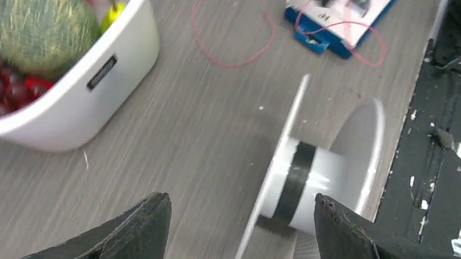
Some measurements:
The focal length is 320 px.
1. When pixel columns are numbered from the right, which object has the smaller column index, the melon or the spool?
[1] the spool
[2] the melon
1
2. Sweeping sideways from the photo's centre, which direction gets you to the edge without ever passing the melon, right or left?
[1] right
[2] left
1
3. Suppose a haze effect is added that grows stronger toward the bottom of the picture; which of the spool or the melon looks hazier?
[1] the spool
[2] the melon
1
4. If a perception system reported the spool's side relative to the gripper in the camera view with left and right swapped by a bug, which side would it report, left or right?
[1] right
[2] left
2
